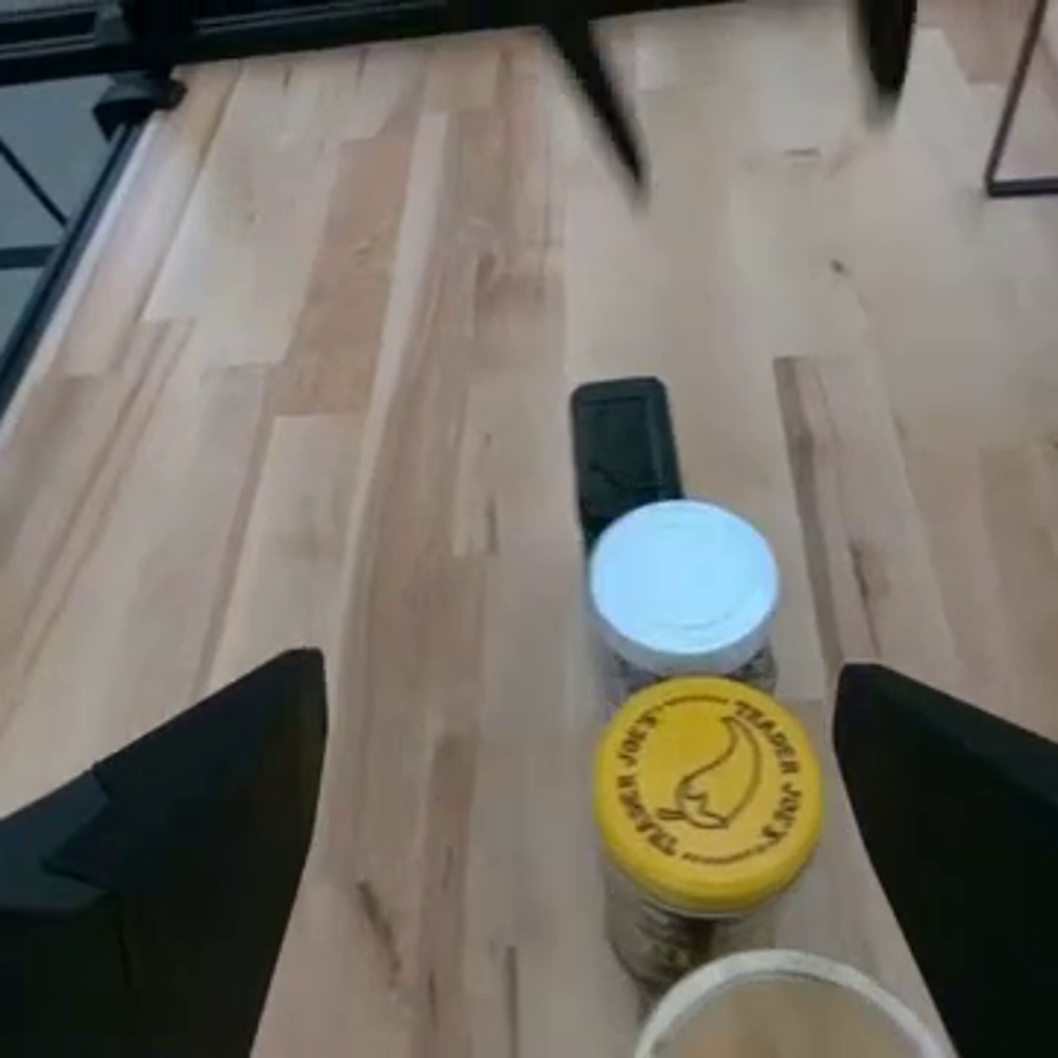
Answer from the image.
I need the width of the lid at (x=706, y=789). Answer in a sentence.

The lid at (x=706, y=789) has a width of 4.6 centimetres.

